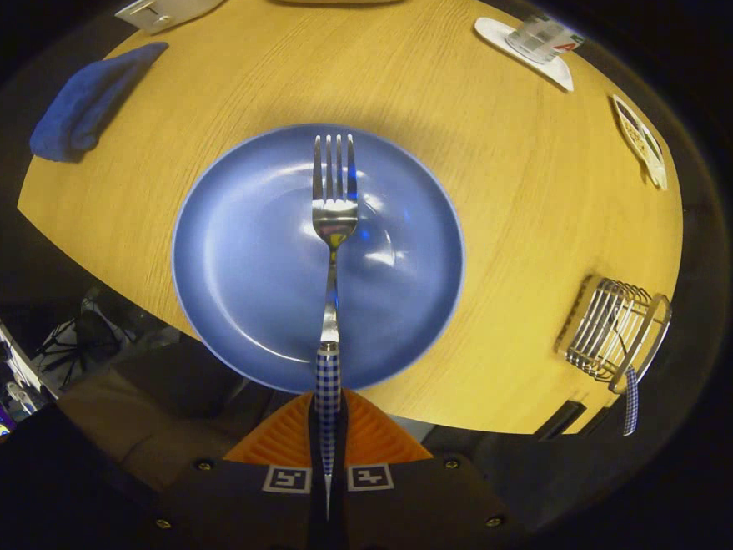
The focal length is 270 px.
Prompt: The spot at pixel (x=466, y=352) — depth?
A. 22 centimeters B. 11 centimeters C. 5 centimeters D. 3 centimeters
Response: A

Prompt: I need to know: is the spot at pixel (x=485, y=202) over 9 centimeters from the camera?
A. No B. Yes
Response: B

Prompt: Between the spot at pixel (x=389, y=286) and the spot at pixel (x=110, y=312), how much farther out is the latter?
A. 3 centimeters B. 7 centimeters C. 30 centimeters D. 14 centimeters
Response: C

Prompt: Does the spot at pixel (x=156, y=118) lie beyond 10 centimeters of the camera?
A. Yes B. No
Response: A

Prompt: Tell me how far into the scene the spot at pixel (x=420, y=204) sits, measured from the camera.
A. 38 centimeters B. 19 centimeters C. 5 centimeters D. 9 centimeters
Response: B

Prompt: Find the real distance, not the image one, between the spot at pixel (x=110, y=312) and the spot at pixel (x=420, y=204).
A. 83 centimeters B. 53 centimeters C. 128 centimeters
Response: A

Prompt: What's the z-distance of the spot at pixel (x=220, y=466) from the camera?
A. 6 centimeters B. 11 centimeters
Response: A

